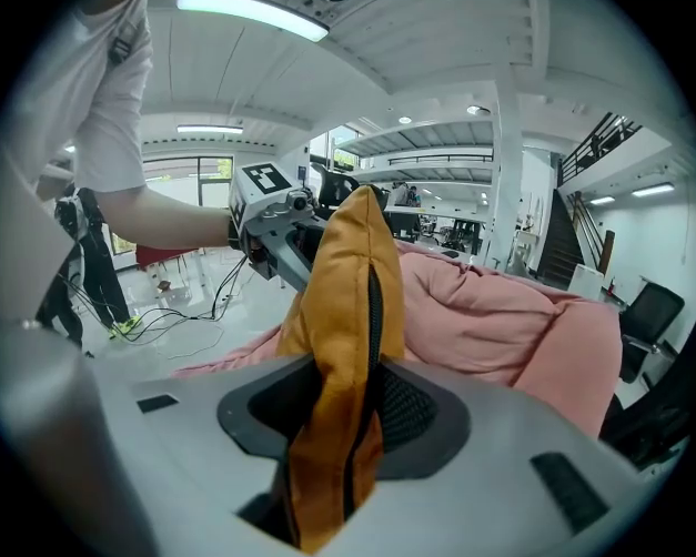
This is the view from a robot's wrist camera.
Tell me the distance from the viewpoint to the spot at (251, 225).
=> Around 0.19 m.
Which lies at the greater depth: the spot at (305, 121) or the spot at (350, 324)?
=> The spot at (305, 121) is further.
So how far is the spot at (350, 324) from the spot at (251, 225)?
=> That's roughly 0.18 m.
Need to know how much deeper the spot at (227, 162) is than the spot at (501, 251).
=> Roughly 2.04 m farther from the camera.
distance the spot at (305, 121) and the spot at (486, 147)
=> Roughly 3.29 m in a straight line.
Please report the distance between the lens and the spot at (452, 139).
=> Looks like 1.31 m.
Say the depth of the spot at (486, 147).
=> That's 1.22 m.
